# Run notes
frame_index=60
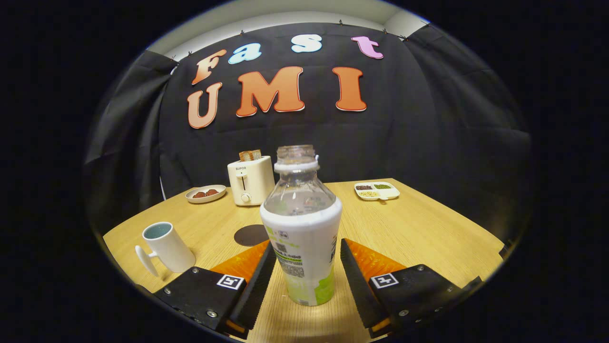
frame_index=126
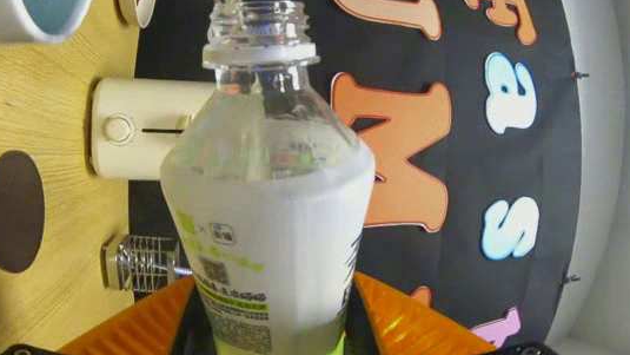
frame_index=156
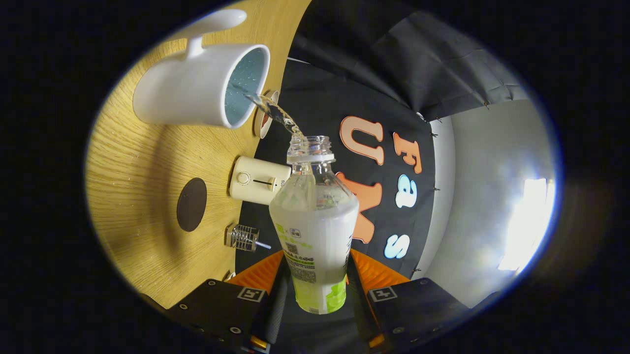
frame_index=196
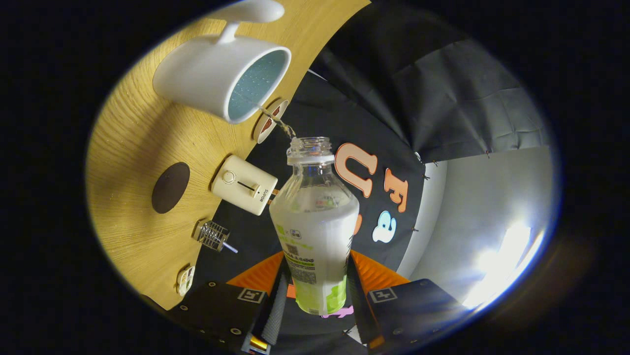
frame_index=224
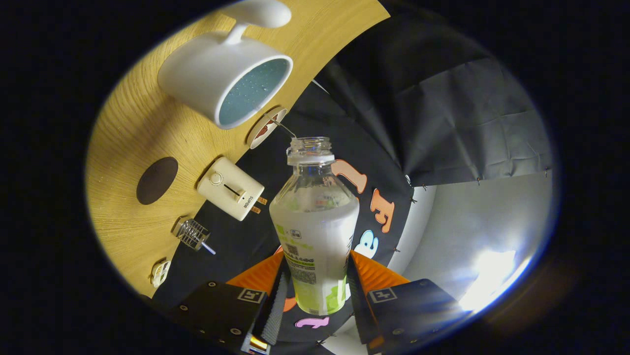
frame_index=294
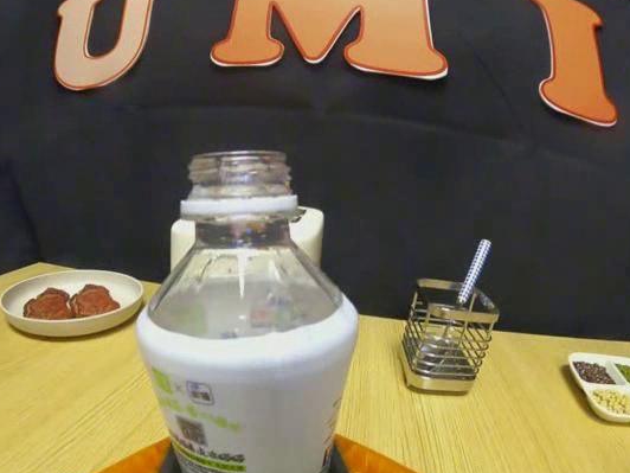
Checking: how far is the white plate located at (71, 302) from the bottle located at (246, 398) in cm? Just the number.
40.6
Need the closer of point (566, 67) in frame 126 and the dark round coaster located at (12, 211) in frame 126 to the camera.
dark round coaster located at (12, 211) in frame 126
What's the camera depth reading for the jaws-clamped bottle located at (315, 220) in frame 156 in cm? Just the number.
8.3
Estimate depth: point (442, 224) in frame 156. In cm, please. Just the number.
149.9
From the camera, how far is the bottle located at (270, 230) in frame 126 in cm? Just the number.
8.9
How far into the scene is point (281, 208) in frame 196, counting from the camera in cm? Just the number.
9.0
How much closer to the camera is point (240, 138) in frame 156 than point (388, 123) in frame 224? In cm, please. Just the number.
61.9
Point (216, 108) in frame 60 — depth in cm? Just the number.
64.5
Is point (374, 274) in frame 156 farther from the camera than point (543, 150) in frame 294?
no
